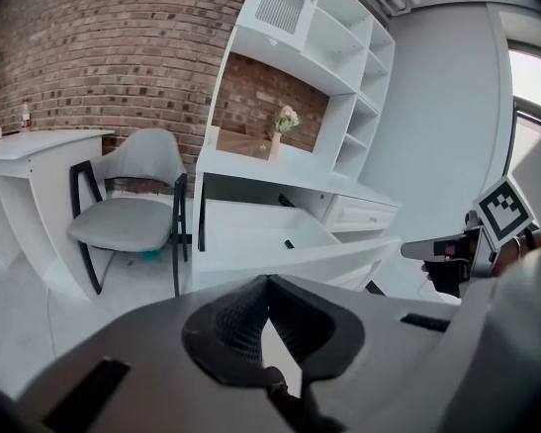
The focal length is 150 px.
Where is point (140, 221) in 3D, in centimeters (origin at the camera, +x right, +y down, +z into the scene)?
(-51.0, 3.2, 47.9)

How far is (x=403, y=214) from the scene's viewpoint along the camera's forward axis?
3.041ft

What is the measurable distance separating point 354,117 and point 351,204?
2.970 ft

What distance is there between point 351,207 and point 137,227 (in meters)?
0.788

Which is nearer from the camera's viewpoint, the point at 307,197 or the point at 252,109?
the point at 307,197

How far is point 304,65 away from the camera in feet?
1.709

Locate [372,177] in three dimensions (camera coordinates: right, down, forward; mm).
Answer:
(880, -320, 1123)

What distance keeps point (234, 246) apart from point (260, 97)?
2.843ft

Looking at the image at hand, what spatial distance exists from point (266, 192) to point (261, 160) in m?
0.267

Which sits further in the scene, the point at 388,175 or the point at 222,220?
the point at 388,175

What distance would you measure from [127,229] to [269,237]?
1.688ft

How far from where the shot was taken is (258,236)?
1.461 ft

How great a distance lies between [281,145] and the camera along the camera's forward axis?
0.872 metres

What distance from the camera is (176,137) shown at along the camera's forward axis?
27.17 inches

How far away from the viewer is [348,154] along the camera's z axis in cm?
100.1

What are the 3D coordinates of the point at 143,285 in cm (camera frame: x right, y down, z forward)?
(-69.0, 39.9, 64.5)

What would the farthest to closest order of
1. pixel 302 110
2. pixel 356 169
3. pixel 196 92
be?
pixel 356 169
pixel 302 110
pixel 196 92

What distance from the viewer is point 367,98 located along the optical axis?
2.148ft

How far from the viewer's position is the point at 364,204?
1.718ft

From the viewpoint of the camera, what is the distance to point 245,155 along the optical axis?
491 millimetres

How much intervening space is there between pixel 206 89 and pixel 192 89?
0.077 m

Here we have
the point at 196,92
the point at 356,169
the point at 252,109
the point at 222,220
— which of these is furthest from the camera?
the point at 356,169

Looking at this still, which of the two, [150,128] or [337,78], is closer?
[337,78]
